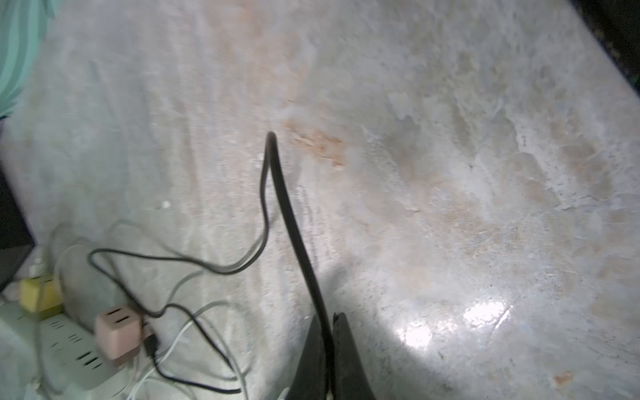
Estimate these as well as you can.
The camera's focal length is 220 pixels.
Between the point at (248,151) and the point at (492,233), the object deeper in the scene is the point at (248,151).
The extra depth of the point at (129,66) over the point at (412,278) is 61 millimeters.
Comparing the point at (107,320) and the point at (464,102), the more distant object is the point at (107,320).
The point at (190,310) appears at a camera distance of 233 millimeters.
